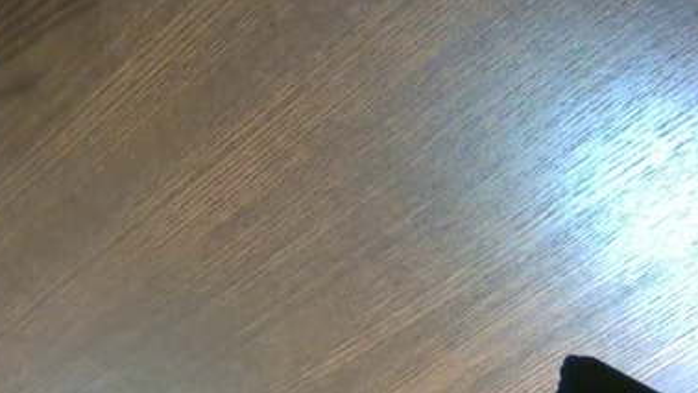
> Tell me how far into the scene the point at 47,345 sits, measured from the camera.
Close to 279 mm.
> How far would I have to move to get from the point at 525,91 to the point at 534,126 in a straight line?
Approximately 16 mm.
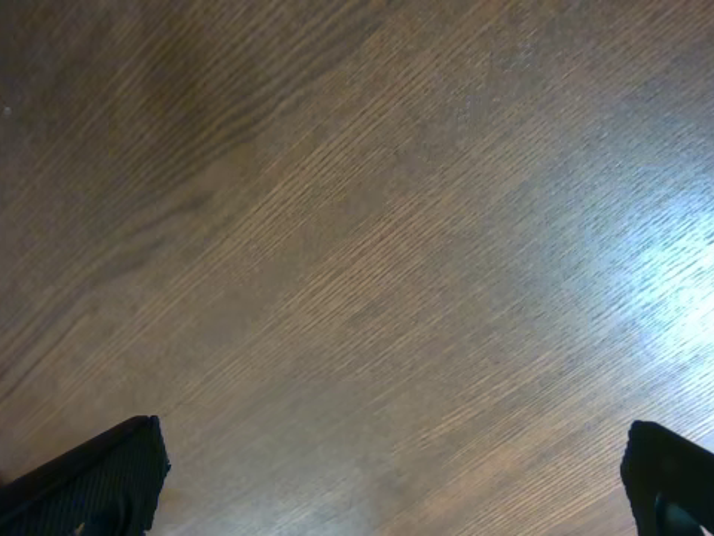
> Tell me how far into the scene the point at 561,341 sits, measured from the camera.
Close to 259 mm.
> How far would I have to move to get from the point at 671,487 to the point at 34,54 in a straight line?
Approximately 305 mm.
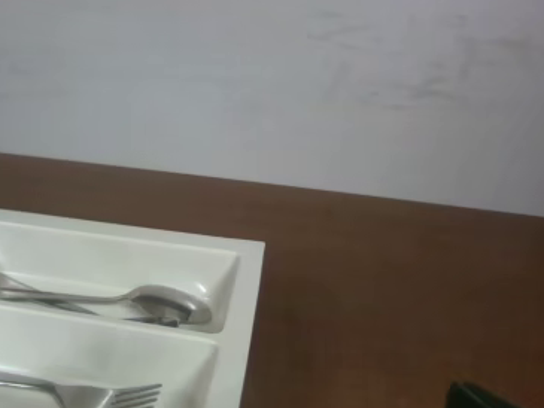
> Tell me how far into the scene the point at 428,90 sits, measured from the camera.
Close to 583 mm.
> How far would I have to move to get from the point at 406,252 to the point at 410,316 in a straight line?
Approximately 108 mm.
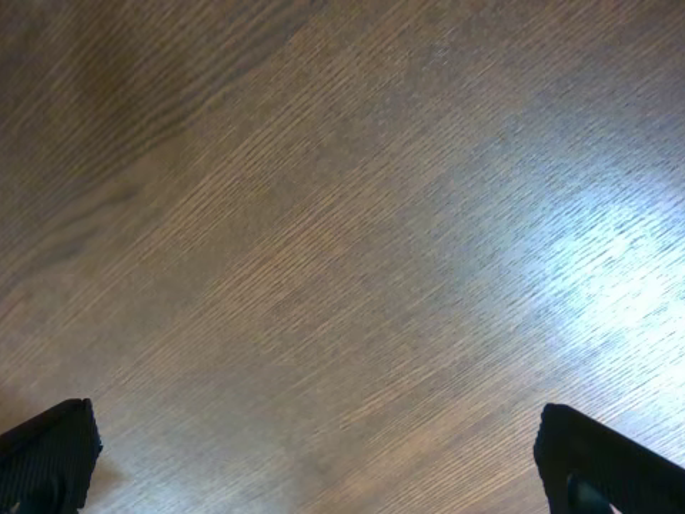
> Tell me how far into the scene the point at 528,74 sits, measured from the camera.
Close to 230 mm.
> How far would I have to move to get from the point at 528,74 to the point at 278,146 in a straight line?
Approximately 127 mm.
